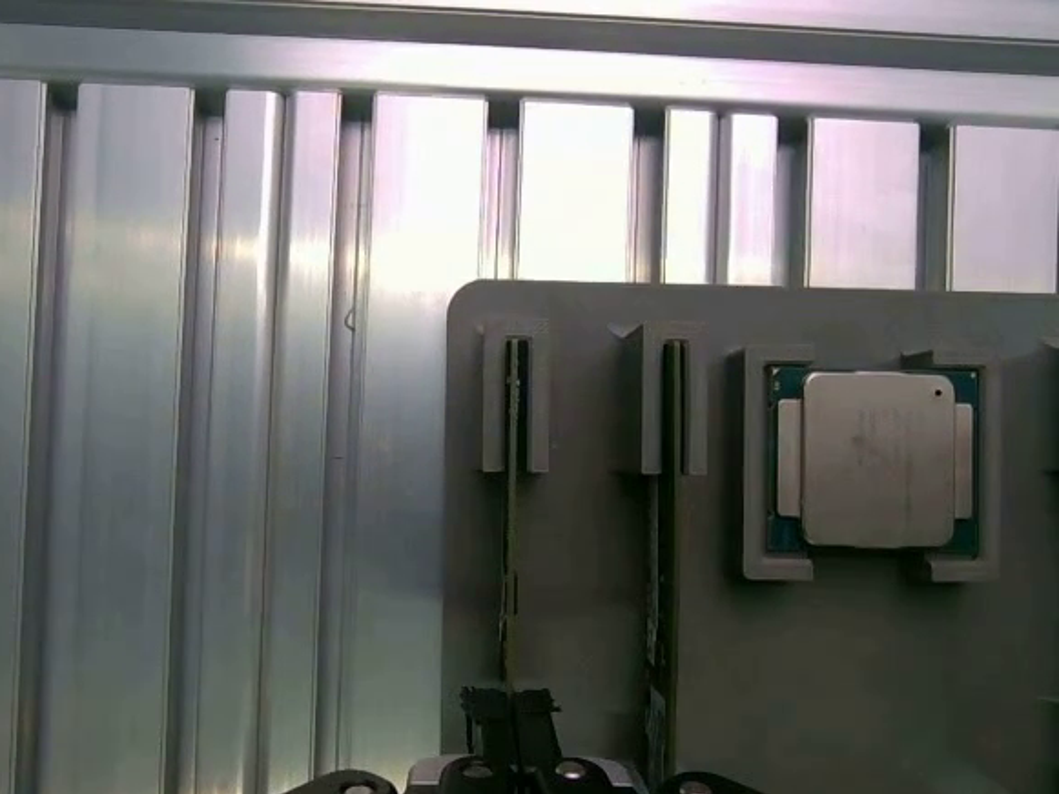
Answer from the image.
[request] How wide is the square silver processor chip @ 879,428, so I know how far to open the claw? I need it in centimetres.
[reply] approximately 3.8cm
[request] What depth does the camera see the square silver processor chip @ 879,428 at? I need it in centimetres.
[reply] approximately 17.3cm
